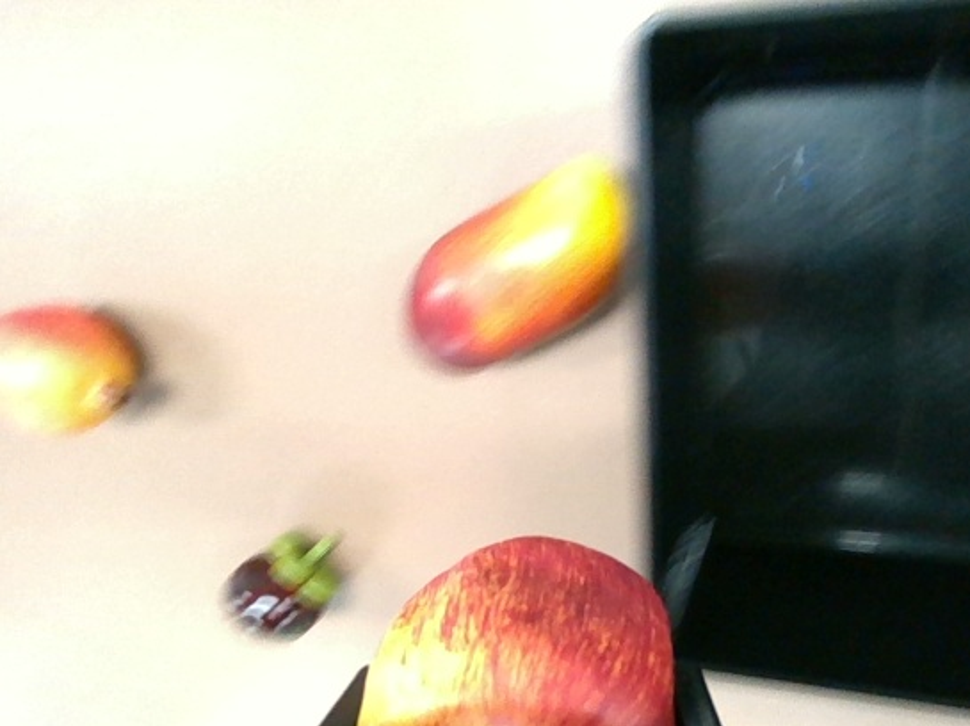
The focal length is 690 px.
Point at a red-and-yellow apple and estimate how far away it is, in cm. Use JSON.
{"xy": [518, 696], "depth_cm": 12.8}
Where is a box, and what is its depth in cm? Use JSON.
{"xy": [801, 356], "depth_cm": 32.1}
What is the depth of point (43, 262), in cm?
42.9
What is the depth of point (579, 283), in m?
0.289
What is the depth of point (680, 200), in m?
0.304
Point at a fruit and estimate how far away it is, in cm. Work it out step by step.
Position in the image: (63, 365)
Endpoints: (71, 306), (71, 433)
Size in the image = 433 - 306 = 127 px
Actual size ≈ 7.5 cm
Depth = focal length * actual size / size in the image = 690 * 7.5 / 127 = 40.7 cm
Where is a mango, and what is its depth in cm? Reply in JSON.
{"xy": [518, 266], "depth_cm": 28.6}
